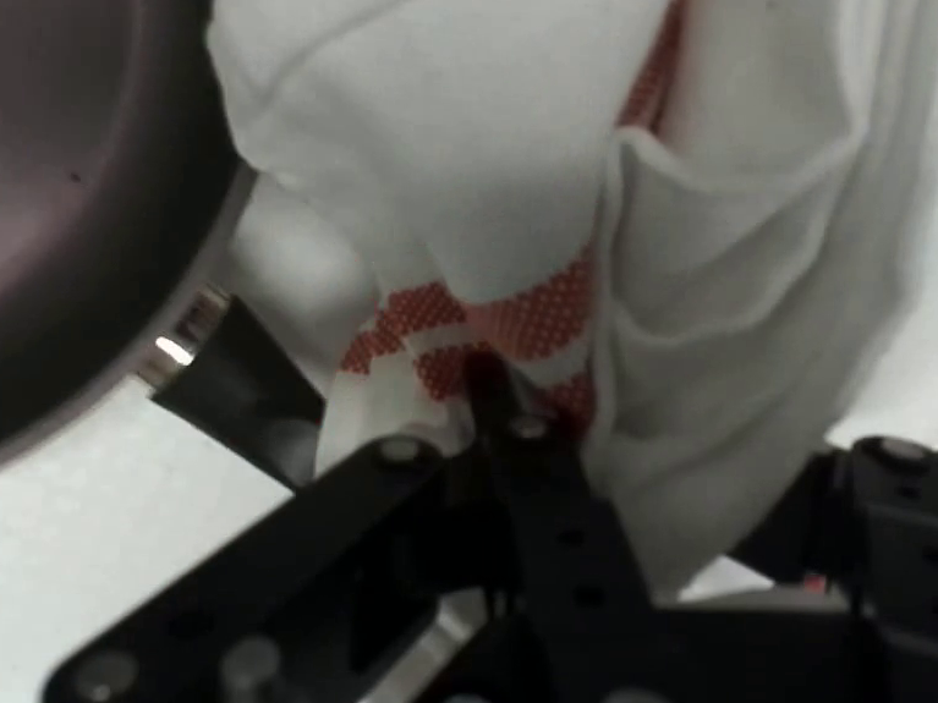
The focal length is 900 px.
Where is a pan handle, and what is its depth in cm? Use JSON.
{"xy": [217, 368], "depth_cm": 28.4}
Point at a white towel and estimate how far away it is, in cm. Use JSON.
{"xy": [684, 264], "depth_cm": 12.9}
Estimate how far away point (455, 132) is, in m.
0.129
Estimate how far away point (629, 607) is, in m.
0.086
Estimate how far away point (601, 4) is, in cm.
12.3
